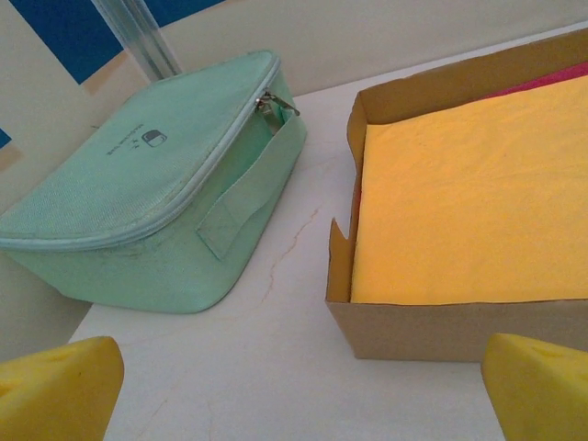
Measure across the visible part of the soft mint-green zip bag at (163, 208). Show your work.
Physical size ≈ 28.1 cm
Edge pixels: (68, 296), (290, 94)
Apparent size = √((290 - 68)² + (296 - 94)²) = 300 px
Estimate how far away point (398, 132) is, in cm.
29.8
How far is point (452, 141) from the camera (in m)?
0.27
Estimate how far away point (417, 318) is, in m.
0.16
